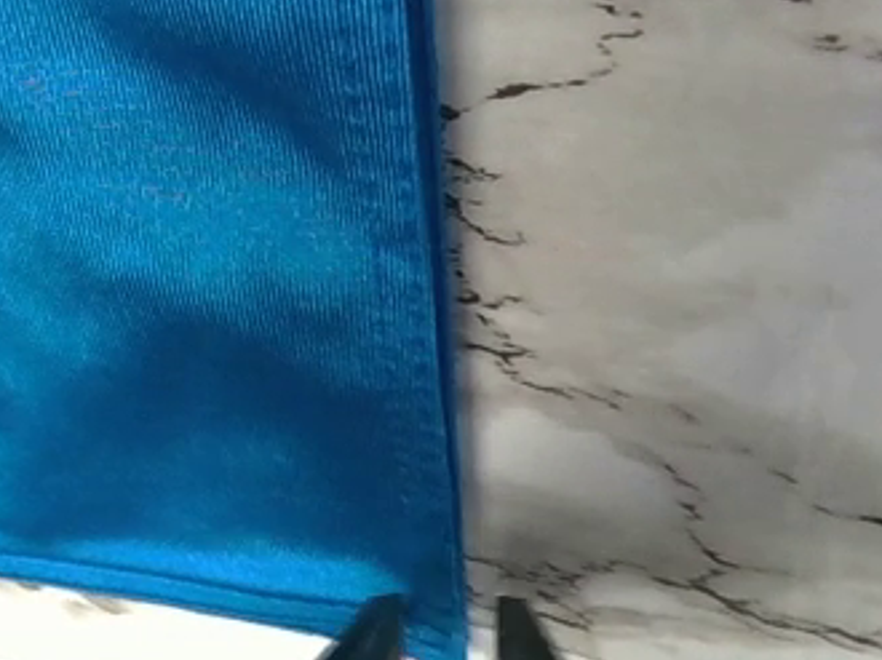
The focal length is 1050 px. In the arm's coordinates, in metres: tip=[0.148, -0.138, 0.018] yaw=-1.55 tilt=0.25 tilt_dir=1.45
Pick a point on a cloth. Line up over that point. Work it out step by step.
Cloth: pixel (41, 273)
Spot straight below the gripper: (458, 589)
Offset right in the image ≈ -0.051 m
Offset up in the image ≈ 0.048 m
Image right, in the arm's axes = (cos(yaw), sin(yaw)) = (cos(-1.55), sin(-1.55)) = (0.021, -1.000)
Image up, in the arm's axes = (-sin(yaw), cos(yaw)) = (1.000, 0.021)
Move = offset right × image right + offset up × image up = -0.051 × (0.021, -1.000) + 0.048 × (1.000, 0.021) = (0.047, 0.052) m
New position = tip + move = (0.148, -0.138) + (0.047, 0.052) = (0.195, -0.086) m
Distance to move = √(0.047² + 0.052²) = 0.070 m
Lined up before the move (within 0.02 m)? 0.070 ≥ 0.02, so no
